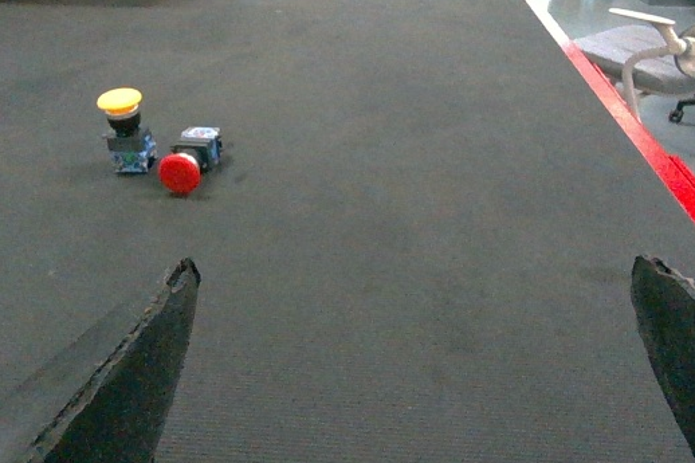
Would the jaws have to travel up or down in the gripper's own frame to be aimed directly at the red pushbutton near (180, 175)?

down

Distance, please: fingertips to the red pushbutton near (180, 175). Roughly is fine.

17 in

